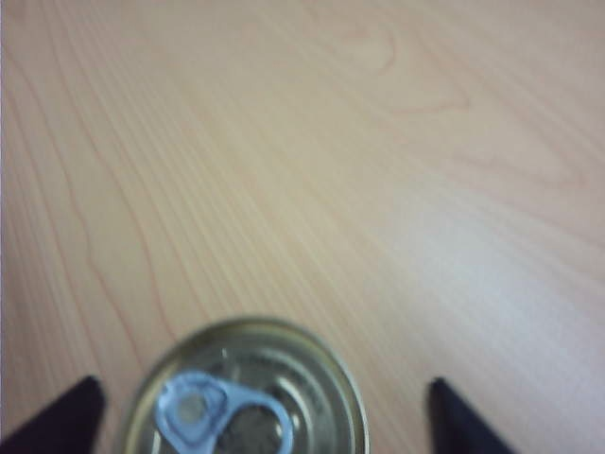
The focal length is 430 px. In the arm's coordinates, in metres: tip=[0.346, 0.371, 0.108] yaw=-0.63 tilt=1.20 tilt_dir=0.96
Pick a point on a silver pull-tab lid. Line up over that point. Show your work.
Silver pull-tab lid: at (250, 398)
Spot straight below the gripper: (284, 434)
Offset right in the picture ≈ -0.011 m
Offset up in the picture ≈ 0.010 m
Picture right, in the arm's axes = (cos(yaw), sin(yaw)) = (cos(-0.63), sin(-0.63)) = (0.808, -0.589)
Picture up, in the arm's axes = (-sin(yaw), cos(yaw)) = (0.589, 0.808)
Move = offset right * picture right + offset up * picture up = -0.011 * (0.808, -0.589) + 0.010 * (0.589, 0.808) = (-0.003, 0.015) m
Target = tip + move = (0.346, 0.371) + (-0.003, 0.015) = (0.343, 0.386) m
Length of the move = sqrt((-0.003)^2 + 0.015^2) = 0.015 m
Lined up to begin with (within 0.02 m)? 0.015 < 0.02, so yes
